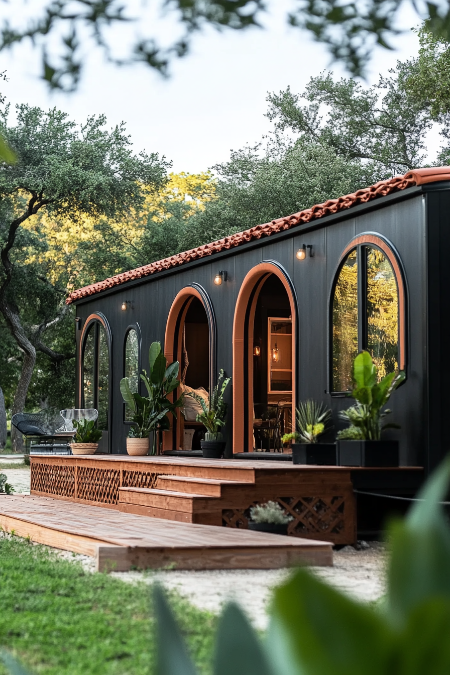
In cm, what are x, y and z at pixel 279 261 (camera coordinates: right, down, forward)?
(67, -92, 994)

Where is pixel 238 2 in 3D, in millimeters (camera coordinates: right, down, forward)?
(41, -1039, 2533)

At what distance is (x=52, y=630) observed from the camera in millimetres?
3840

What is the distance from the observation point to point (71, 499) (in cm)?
1132

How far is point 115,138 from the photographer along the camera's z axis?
2348 centimetres

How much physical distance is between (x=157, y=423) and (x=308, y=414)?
11.5ft

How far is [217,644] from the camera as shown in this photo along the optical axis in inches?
15.3

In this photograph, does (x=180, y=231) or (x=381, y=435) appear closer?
(x=381, y=435)

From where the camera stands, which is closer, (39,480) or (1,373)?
(39,480)

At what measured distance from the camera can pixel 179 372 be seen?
1238 centimetres

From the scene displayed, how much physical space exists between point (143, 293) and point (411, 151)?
16.0 meters

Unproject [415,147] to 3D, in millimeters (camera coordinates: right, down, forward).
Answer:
(6137, -6137, 26375)

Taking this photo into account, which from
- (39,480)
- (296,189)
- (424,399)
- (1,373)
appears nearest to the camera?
(424,399)

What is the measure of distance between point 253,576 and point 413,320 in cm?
325

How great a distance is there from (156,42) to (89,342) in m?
12.7

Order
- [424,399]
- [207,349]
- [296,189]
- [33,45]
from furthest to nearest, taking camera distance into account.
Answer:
1. [296,189]
2. [207,349]
3. [424,399]
4. [33,45]

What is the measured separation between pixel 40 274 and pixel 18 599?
2125cm

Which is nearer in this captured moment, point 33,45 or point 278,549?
point 33,45

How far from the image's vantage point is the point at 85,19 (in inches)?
99.0

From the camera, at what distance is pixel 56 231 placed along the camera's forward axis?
3322cm

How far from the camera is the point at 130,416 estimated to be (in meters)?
12.0

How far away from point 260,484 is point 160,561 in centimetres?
191

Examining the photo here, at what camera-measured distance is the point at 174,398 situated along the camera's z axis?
12.2 m
